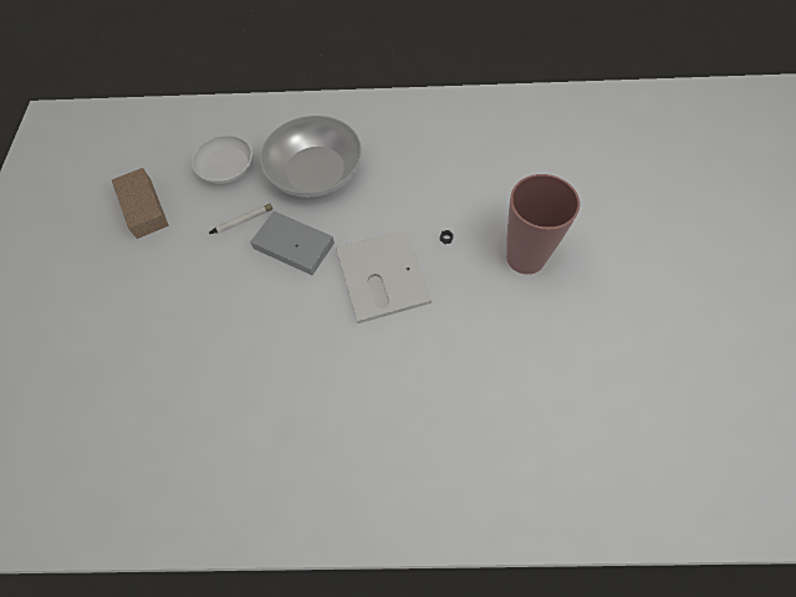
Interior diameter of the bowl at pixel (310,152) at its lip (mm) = 136
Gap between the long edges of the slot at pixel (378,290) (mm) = 18
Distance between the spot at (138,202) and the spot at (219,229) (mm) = 116
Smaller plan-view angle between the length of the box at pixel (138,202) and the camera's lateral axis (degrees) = 62
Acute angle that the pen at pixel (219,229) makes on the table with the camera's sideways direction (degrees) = 28
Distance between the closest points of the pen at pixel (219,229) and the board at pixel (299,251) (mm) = 13
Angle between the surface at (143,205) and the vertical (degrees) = 90
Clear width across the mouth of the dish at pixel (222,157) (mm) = 82
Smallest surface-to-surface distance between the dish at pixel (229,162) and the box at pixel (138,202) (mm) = 61
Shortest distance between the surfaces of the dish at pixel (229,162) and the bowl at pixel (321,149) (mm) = 21
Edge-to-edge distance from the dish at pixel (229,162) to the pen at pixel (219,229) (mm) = 57
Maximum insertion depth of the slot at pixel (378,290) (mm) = 6
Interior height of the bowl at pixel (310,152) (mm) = 33
